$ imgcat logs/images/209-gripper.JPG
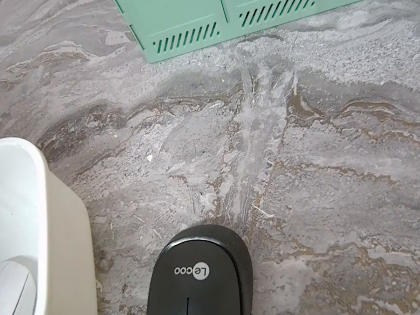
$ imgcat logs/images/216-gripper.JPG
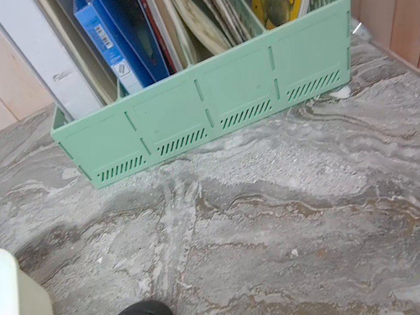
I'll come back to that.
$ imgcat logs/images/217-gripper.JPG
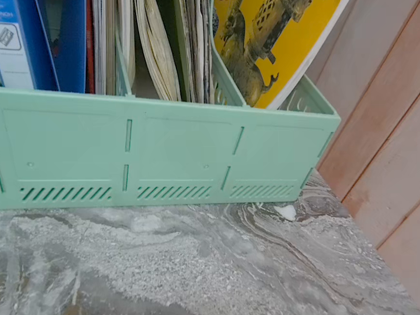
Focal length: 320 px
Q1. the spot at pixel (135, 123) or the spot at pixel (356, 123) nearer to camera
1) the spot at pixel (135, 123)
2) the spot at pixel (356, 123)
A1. 1)

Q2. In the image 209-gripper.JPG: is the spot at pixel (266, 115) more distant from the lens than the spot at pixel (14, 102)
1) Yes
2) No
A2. 2)

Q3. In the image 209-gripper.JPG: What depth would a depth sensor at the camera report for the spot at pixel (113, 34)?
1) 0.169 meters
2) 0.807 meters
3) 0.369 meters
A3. 3)

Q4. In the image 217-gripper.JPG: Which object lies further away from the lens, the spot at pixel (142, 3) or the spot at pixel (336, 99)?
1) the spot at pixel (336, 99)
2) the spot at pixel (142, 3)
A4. 1)

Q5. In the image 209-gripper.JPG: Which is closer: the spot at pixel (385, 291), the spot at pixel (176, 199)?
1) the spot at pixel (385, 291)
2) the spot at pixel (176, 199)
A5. 1)

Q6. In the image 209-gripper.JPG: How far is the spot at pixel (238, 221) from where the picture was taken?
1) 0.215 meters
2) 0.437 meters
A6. 1)

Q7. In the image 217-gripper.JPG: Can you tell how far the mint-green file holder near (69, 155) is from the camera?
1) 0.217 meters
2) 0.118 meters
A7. 1)

